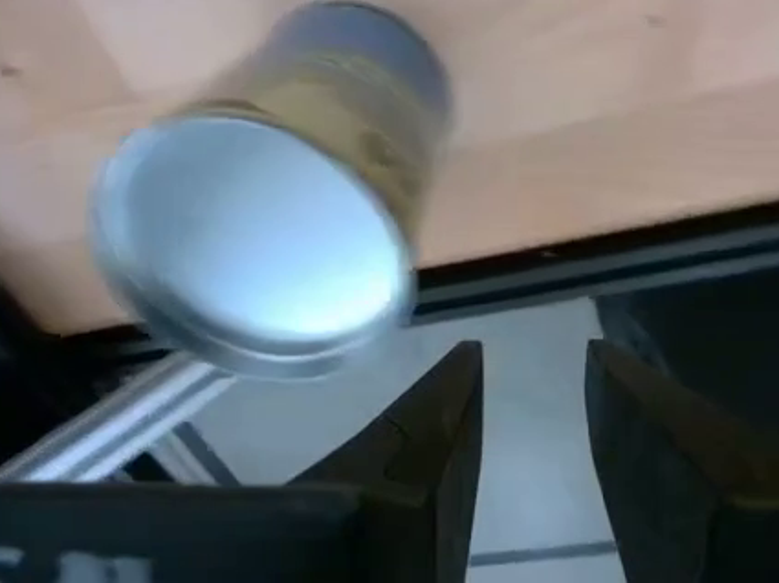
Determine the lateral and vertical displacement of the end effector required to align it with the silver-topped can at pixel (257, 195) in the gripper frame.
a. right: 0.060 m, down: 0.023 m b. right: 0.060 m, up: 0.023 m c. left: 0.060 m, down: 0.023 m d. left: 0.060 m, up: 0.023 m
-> d
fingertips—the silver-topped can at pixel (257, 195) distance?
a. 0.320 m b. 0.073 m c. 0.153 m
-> b
